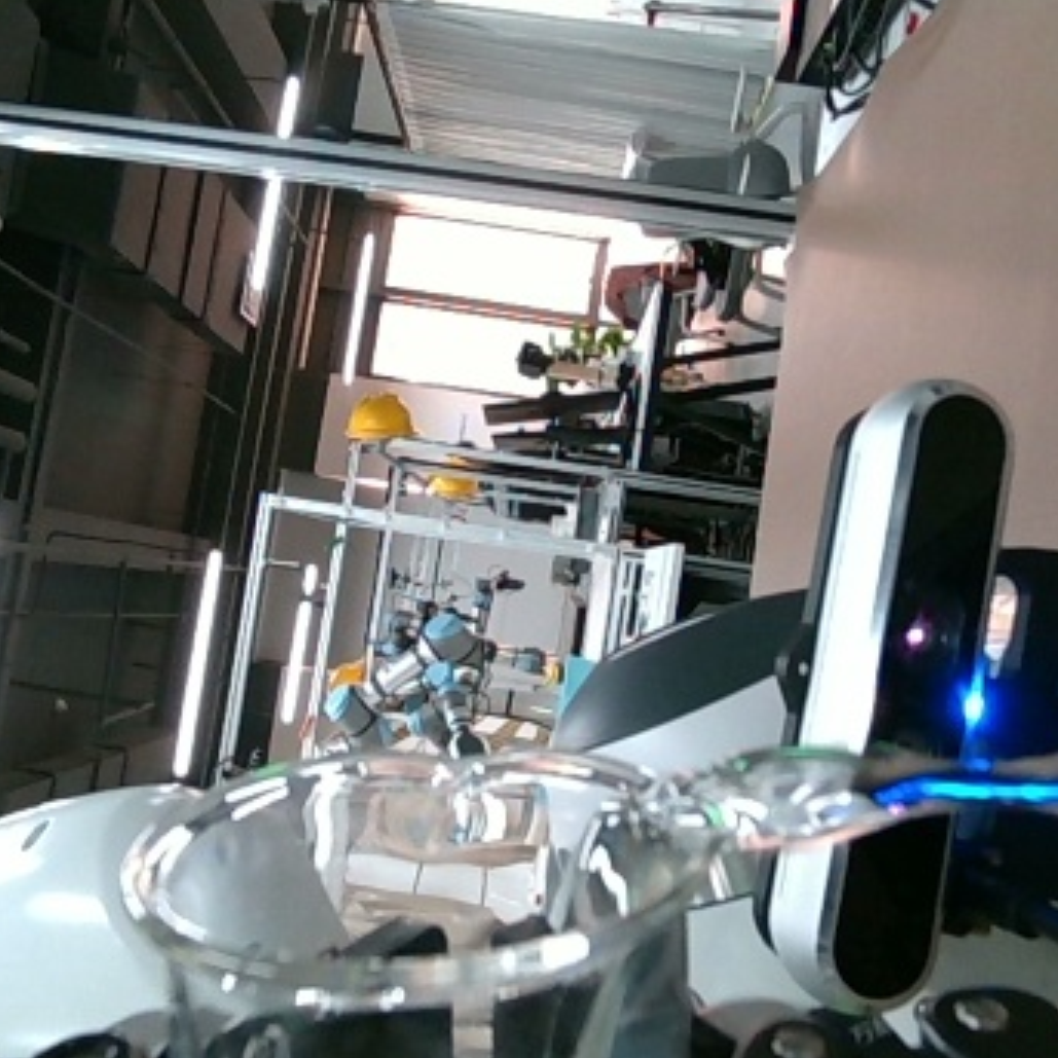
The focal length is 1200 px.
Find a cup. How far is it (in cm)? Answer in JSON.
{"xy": [424, 997], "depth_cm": 9.4}
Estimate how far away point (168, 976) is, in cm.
10.0
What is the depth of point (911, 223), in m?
0.897
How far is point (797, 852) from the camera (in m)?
0.165
